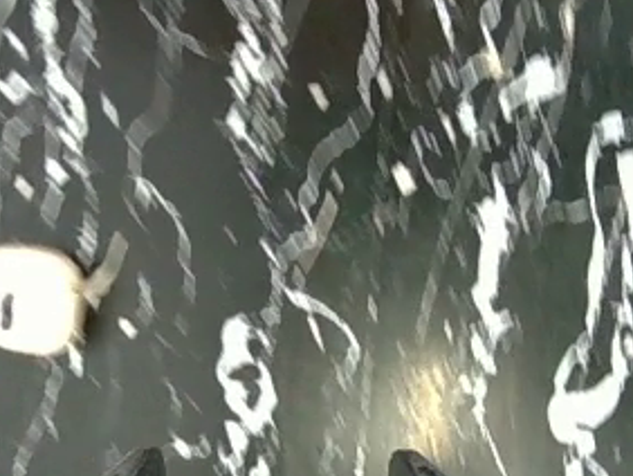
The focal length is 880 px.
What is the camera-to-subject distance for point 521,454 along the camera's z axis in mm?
291

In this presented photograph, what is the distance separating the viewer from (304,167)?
1.120 feet

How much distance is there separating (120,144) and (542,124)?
0.591 ft

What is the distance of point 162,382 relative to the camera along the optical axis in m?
0.361

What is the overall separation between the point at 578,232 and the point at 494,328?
4.1 cm

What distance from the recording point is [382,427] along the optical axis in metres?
0.314

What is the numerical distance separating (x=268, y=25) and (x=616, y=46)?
0.132m

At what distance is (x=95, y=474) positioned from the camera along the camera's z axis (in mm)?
373

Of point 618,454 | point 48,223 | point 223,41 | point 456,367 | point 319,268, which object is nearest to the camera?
point 618,454

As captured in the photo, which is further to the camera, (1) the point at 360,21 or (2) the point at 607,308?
(1) the point at 360,21

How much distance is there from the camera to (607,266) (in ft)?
0.939

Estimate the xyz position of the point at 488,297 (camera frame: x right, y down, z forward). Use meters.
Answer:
(0.058, 0.021, 0.302)

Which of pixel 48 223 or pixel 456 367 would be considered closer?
pixel 456 367

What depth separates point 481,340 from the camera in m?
0.302

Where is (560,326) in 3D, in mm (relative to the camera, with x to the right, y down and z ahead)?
(80, 30, 290)

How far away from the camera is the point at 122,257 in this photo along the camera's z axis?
0.378 m

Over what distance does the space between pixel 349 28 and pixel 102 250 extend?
14.1cm

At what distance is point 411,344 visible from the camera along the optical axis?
31.3 cm

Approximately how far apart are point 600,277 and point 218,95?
0.547ft

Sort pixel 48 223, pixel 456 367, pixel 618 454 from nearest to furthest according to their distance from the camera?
1. pixel 618 454
2. pixel 456 367
3. pixel 48 223

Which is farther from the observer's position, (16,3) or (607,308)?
(16,3)

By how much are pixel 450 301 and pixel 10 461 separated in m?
0.226

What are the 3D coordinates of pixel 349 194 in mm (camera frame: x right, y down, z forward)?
(12, -15, 331)
